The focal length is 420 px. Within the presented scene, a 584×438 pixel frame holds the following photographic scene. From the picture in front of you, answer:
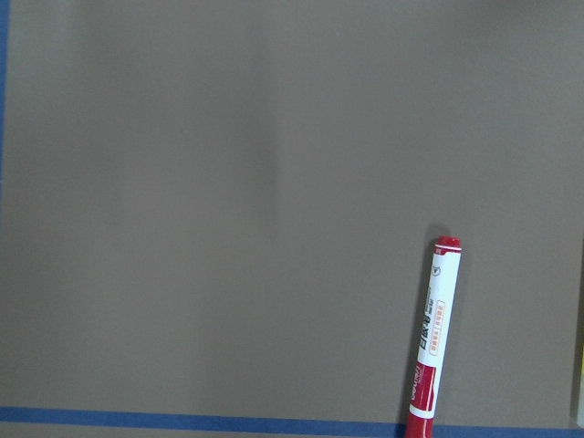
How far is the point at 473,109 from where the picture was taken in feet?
0.89

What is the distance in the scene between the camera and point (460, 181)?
0.27m

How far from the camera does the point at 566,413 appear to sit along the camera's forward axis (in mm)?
282

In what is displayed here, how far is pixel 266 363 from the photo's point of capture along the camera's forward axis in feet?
0.91

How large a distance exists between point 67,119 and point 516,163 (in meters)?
0.29

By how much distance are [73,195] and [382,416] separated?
0.25 meters

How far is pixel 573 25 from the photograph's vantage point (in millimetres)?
270

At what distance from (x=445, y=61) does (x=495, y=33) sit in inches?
1.45

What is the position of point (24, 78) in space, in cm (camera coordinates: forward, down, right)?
(26.7, -9.0, -17.0)

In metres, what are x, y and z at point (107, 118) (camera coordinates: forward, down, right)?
(0.269, -0.065, -0.117)

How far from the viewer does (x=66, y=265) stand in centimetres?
27.3

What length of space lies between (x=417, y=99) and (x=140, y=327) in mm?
231

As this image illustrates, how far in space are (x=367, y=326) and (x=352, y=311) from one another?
1.4cm

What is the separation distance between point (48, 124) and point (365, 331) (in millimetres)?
243

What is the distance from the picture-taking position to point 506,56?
27.0 cm

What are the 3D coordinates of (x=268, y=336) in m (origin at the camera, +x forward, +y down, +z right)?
(0.277, 0.075, -0.015)

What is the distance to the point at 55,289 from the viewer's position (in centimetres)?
27.3

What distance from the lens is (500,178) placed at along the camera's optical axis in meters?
0.27
